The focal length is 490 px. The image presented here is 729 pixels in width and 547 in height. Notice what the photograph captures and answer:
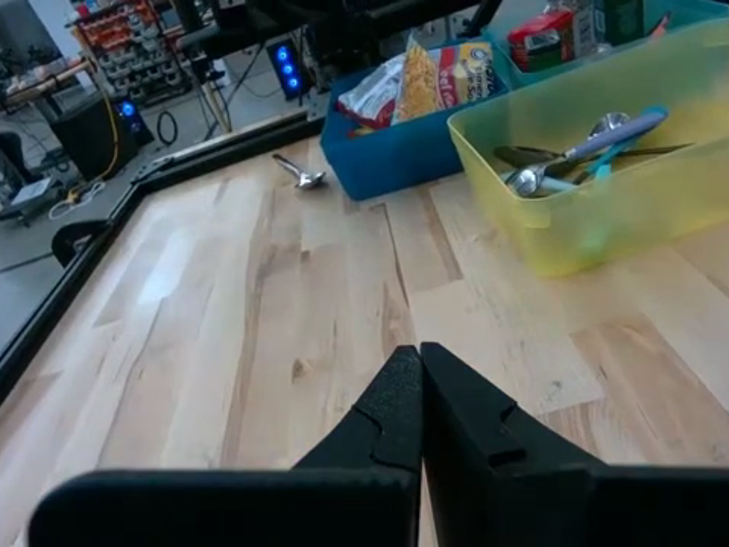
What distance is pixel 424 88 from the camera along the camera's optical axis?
0.485 meters

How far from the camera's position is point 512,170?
44.8cm

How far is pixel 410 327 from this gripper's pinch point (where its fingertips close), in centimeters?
22.6

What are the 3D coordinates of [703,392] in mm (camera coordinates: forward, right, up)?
(230, 162, -57)

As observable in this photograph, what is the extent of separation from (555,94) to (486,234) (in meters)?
0.160

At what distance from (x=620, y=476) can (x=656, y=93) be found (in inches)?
20.35

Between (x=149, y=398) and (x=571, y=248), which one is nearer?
(x=571, y=248)

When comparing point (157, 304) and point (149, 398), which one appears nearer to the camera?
point (149, 398)

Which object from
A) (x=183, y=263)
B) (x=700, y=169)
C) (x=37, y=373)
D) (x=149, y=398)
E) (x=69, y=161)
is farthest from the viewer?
(x=69, y=161)

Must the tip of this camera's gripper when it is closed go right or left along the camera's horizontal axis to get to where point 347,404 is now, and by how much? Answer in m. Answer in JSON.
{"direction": "left", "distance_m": 0.022}

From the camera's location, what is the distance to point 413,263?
0.391 metres

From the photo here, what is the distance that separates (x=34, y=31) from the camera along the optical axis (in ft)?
13.168

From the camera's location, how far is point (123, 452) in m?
0.324

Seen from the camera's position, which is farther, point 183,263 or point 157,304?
point 183,263

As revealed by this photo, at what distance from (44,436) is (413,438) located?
1.308 feet

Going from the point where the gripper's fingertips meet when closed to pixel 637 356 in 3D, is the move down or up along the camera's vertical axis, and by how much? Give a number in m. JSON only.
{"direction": "down", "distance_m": 0.024}

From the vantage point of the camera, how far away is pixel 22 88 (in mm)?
3857

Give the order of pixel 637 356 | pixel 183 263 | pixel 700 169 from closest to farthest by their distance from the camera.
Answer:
pixel 637 356
pixel 700 169
pixel 183 263

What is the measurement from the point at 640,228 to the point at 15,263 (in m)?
4.048

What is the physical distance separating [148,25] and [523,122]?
16.496 ft

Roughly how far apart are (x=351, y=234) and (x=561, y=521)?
424 millimetres

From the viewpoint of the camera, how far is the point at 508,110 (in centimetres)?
44.4

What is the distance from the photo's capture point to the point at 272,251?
1.589ft

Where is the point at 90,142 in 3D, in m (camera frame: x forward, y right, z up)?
(4.134, -2.299, 1.102)

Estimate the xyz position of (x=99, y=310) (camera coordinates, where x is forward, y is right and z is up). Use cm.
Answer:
(50.0, -26.9, -3.8)

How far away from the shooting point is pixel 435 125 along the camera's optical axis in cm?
46.0

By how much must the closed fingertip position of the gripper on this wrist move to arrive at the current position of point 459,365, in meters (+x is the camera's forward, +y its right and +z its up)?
(-0.017, 0.006, 0.003)
